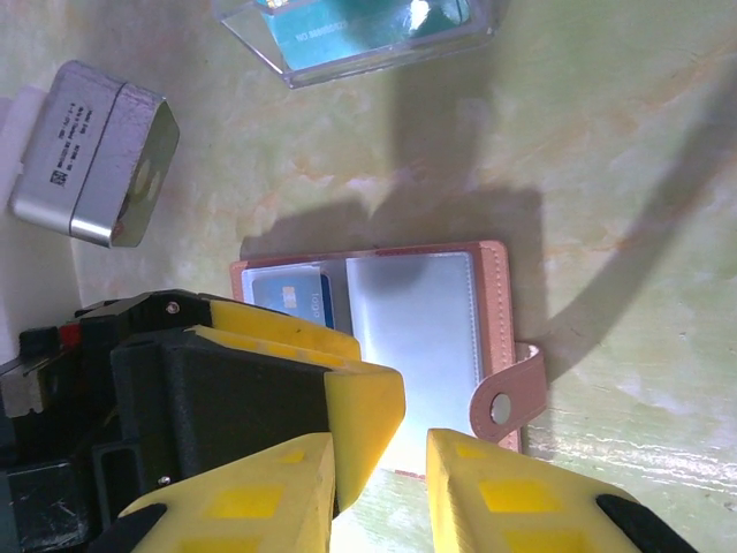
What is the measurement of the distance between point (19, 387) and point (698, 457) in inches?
7.72

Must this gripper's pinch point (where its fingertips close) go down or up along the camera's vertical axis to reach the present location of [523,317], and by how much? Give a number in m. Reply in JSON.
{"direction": "up", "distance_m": 0.021}

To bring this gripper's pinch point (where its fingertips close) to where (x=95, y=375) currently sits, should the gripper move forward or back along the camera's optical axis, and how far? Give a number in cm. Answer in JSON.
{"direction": "forward", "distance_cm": 2.6}

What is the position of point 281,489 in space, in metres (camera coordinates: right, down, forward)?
(-0.014, 0.032, 0.068)

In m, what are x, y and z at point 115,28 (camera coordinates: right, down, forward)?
(-0.175, -0.170, 0.303)

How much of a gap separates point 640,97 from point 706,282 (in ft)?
0.209

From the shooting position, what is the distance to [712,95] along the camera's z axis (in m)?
0.136

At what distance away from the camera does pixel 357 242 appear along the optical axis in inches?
8.42

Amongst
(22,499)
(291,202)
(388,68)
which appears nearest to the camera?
(22,499)

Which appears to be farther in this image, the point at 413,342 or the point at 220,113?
the point at 220,113

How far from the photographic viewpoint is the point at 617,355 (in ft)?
0.519

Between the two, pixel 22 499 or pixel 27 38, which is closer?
pixel 22 499

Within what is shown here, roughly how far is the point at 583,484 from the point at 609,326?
0.351 feet

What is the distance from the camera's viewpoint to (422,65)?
0.186 m

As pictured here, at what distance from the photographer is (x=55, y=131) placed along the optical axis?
11.5 centimetres

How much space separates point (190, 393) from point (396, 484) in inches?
5.93

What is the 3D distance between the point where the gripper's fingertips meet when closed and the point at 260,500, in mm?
30

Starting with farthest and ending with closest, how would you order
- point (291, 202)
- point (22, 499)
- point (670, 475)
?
point (291, 202) → point (670, 475) → point (22, 499)

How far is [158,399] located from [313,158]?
15.2cm

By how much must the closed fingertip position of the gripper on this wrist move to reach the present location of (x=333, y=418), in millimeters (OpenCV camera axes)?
(-11, -3, 13)

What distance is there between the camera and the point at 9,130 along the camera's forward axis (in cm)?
11.1

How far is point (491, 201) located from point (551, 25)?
64mm

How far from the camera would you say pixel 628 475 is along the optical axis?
0.527 ft

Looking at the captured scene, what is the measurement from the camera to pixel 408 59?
0.189 meters

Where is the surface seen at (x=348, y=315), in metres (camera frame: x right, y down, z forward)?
(-0.011, 0.017, 0.207)

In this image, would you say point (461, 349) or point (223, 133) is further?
point (223, 133)

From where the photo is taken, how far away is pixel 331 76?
0.211 m
